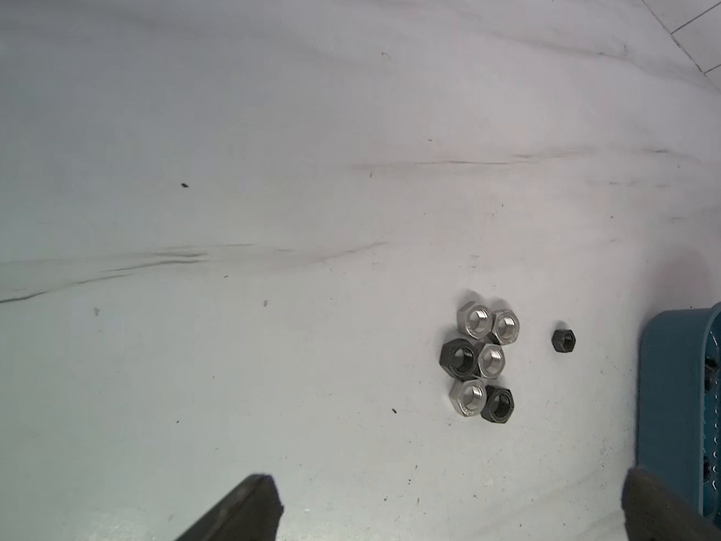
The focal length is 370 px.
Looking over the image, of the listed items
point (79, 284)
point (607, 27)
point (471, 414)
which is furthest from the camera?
point (607, 27)

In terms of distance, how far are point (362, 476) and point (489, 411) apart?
95 mm

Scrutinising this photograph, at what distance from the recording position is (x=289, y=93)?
23.3cm

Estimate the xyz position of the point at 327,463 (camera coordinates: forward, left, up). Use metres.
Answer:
(0.227, 0.018, -0.109)

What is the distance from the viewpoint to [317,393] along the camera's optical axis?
22.8 cm

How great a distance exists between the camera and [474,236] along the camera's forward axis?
0.27 m

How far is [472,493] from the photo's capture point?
25.5cm

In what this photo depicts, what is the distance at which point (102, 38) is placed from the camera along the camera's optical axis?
0.21 m

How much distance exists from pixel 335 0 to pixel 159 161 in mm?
142

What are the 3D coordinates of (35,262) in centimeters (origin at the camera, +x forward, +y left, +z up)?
(19.6, 14.0, 0.3)

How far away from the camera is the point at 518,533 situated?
265 mm

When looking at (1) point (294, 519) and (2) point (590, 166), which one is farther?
(2) point (590, 166)

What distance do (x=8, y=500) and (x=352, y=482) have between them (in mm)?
151

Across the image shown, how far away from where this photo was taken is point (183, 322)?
0.21 m

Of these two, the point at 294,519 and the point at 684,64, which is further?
the point at 684,64

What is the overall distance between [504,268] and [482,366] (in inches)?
2.96

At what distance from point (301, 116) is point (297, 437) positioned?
17.8cm

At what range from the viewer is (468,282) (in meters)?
0.26

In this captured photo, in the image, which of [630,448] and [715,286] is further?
[715,286]

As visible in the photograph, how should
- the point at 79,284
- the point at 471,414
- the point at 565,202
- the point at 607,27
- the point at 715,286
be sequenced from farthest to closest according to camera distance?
the point at 715,286 > the point at 607,27 > the point at 565,202 > the point at 471,414 > the point at 79,284

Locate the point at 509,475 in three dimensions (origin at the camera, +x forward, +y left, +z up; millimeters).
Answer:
(266, -116, -149)

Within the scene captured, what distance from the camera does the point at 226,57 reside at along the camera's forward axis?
0.22m

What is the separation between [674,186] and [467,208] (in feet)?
0.94
